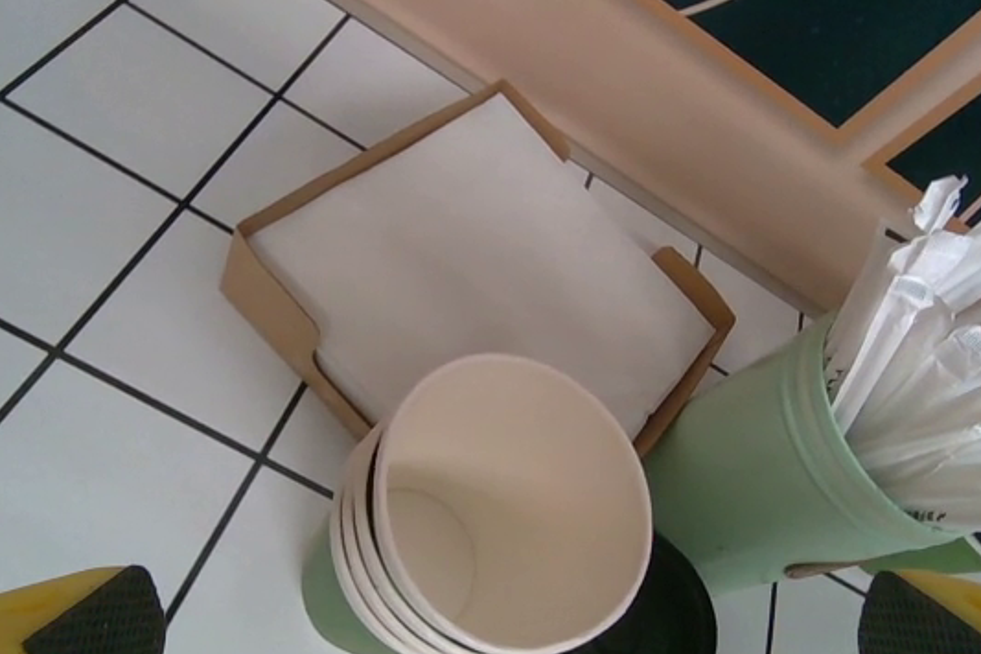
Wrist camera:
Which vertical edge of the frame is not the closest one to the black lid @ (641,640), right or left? left
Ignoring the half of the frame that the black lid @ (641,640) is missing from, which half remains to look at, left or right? right
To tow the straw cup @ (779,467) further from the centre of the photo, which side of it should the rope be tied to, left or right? right
